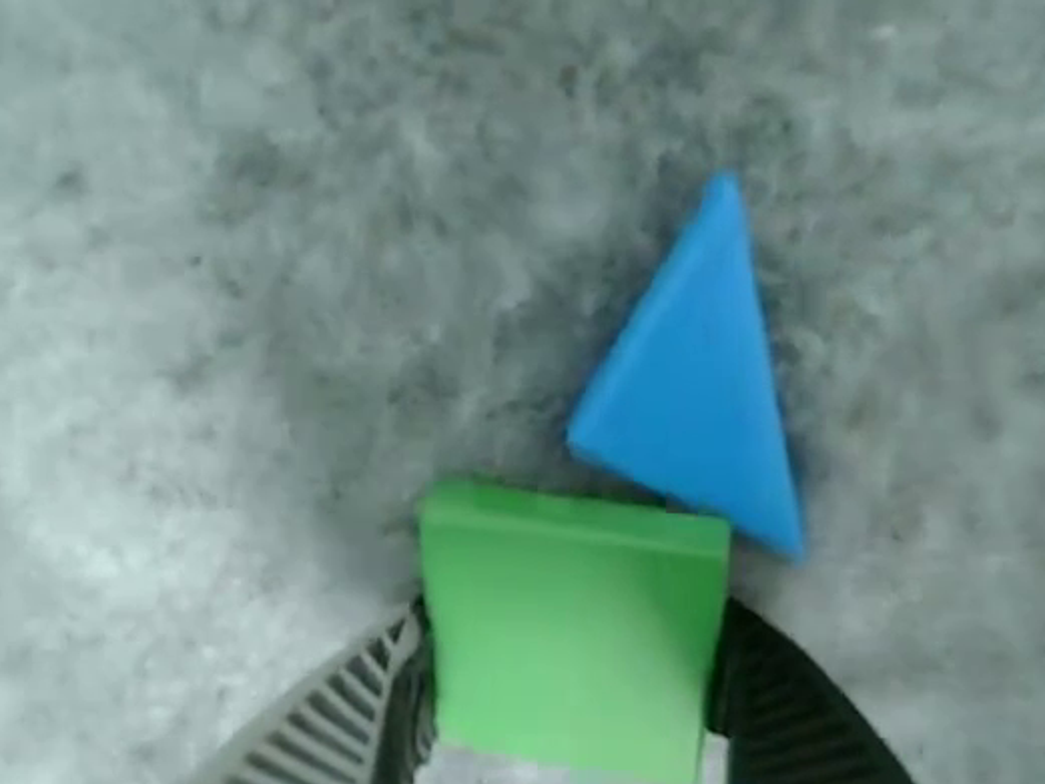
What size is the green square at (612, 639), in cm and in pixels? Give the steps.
Physical size ≈ 3.7 cm
Edge pixels: (430, 611), (713, 655)
Apparent size = √((713 - 430)² + (655 - 611)²) = 286 px
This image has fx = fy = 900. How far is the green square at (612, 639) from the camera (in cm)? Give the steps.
Distance from the camera = focal length · physical size / apparent size = 900 · 3.7 / 286 = 11.6 cm
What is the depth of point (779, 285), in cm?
10.9
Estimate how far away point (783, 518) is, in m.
0.12
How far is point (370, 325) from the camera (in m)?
0.11
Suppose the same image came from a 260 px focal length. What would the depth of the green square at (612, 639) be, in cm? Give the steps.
Distance from the camera = focal length · physical size / apparent size = 260 · 3.7 / 286 = 3.4 cm
